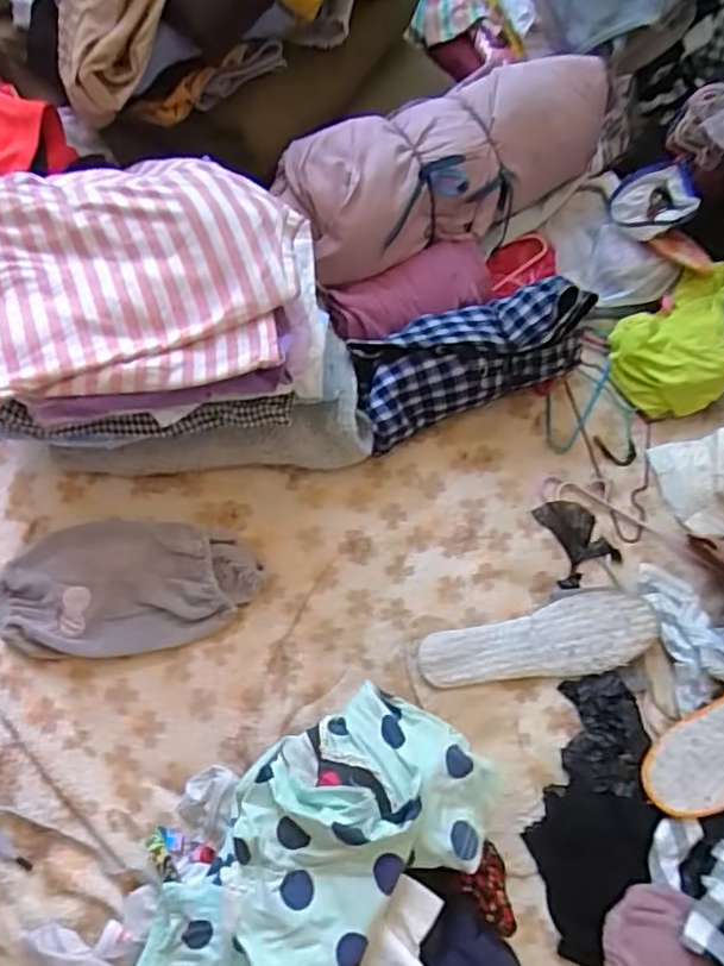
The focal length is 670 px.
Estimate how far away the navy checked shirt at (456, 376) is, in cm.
77.2
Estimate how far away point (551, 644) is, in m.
0.700
